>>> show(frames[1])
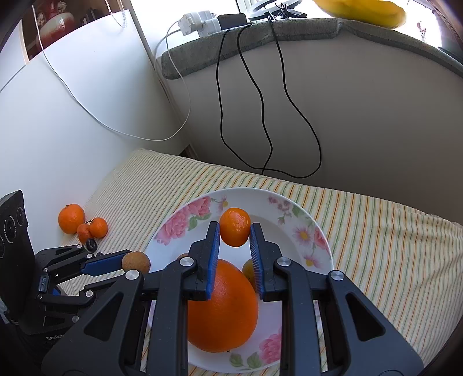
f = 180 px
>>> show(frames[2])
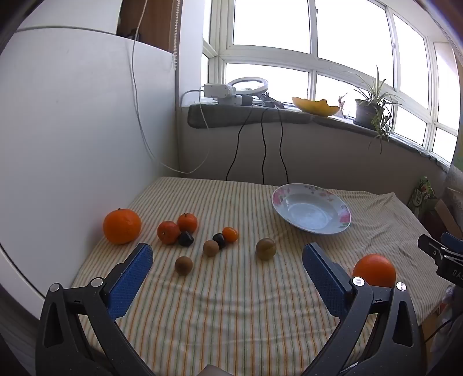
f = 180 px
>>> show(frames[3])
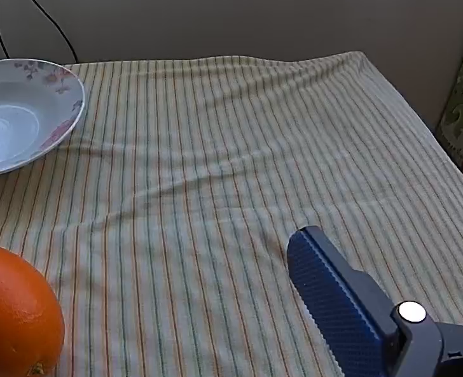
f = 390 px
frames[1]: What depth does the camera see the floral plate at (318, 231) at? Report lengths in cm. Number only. 13.2
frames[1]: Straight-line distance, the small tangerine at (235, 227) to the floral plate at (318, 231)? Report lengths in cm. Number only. 7.1
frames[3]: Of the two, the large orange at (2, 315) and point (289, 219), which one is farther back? point (289, 219)
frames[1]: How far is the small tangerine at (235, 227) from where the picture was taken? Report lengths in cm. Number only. 12.1
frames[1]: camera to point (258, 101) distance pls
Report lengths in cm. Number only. 31.1
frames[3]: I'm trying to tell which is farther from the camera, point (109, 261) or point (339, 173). point (339, 173)
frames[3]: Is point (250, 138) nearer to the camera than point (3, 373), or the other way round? point (3, 373)
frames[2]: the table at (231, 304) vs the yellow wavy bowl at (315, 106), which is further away yellow wavy bowl
